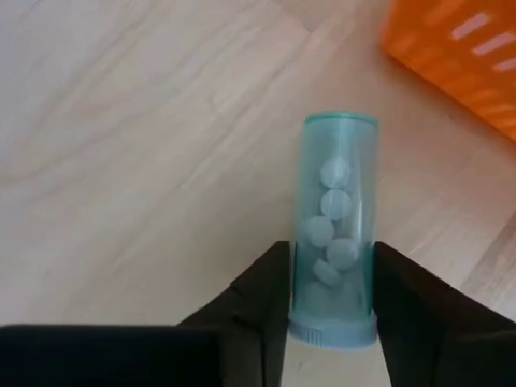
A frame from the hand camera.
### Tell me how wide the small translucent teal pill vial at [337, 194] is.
2.3 centimetres

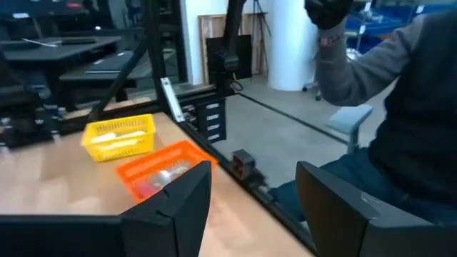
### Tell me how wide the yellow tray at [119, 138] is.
16.0 centimetres

